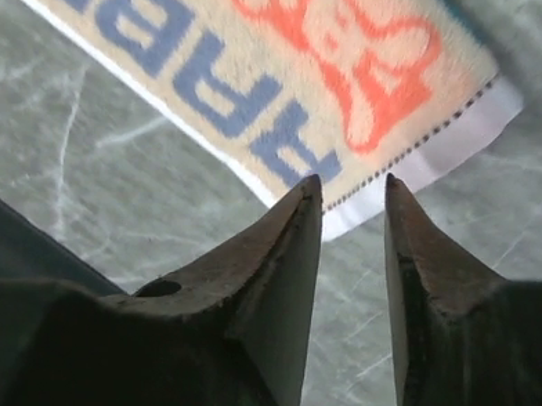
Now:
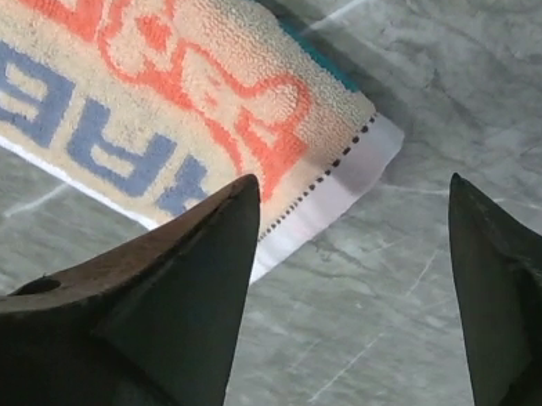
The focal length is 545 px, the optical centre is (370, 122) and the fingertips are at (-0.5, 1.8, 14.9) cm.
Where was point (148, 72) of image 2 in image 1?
[271, 8]
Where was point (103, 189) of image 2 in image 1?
[199, 127]
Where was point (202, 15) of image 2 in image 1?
out of view
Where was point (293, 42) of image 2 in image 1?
out of view
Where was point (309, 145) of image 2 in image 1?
[432, 93]
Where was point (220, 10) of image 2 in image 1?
out of view
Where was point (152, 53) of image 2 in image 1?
out of view
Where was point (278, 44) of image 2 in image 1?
out of view
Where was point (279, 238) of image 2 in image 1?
[373, 191]
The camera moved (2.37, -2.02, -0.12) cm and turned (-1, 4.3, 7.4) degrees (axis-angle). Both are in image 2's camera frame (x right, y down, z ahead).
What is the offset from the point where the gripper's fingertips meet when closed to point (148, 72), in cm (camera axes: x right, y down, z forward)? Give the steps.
Same point in image 1: (271, 8)
Lens distortion: small
With the camera's turn undone = (271, 8) rotated by (1, -4.3, -7.4) degrees = (213, 13)
Shift in x = 213 - 148 = 65 px
Pixels from centre = 213 - 370 = -157 px
Depth = (focal length · move right - pixels from centre · move ahead) / shift = (545 · 2.37 - (-157) · (-0.12)) / 65 = (1291.65 - 18.84) / 65 = 1272.81 / 65 = 19.6 cm
Right of the camera = (x - centre x) · depth / focal length = (148 - 370) · 19.6 / 545 = -8.0 cm
Down from the camera = (y - centre y) · depth / focal length = (72 - 122) · 19.6 / 545 = -1.8 cm
From the fingertips = (right, down, depth) - fingertips = (-8.0, -1.8, 19.6) - (-0.5, 1.8, 14.9) = (-7.5, -3.6, 4.7) cm
Is that point where the fingertips would close? no
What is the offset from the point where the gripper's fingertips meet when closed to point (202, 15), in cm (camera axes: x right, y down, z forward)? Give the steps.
Same point in image 1: out of view, so can't triangulate
Depth ≈ 16.7 cm
Right of the camera = (x - centre x) · depth / focal length = (202 - 370) · 16.7 / 545 = -5.1 cm
Down from the camera = (y - centre y) · depth / focal length = (15 - 122) · 16.7 / 545 = -3.3 cm
From the fingertips = (right, down, depth) - fingertips = (-5.1, -3.3, 16.7) - (-0.5, 1.8, 14.9) = (-4.6, -5.1, 1.8) cm
Is that point where the fingertips would close? no
